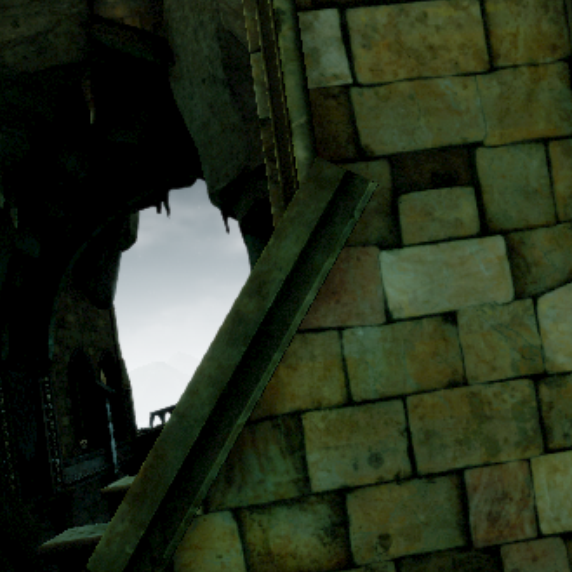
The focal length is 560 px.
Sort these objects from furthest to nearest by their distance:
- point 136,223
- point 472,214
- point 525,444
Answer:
point 136,223, point 472,214, point 525,444

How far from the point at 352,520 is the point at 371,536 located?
0.13 meters

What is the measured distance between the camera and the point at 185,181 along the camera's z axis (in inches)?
1141

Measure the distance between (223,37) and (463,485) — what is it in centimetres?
1175

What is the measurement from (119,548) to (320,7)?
2.91 meters

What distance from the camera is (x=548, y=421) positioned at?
2656mm

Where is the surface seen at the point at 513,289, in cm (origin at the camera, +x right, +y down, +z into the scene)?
(120, 2, 278)

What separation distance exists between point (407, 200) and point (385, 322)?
2.13 feet

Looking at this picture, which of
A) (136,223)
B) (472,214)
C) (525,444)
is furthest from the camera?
(136,223)

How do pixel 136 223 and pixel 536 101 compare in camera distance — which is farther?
pixel 136 223

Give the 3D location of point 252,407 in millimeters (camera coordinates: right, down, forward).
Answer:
(-156, 621, 2829)

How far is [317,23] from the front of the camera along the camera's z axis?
3.10 metres

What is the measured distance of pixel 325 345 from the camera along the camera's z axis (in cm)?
285

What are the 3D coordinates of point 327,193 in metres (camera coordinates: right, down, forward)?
(0.22, -0.45, 2.87)

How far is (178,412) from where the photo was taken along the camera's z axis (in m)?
2.81

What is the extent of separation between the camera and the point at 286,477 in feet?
9.13

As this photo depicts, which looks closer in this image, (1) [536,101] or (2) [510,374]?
(2) [510,374]

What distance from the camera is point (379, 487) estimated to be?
2.72 metres

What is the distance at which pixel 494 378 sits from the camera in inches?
107

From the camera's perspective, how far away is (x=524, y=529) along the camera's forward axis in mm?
2592

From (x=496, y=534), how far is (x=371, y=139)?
2.16 metres

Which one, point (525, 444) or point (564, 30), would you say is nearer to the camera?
point (525, 444)

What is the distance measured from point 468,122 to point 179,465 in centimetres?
229
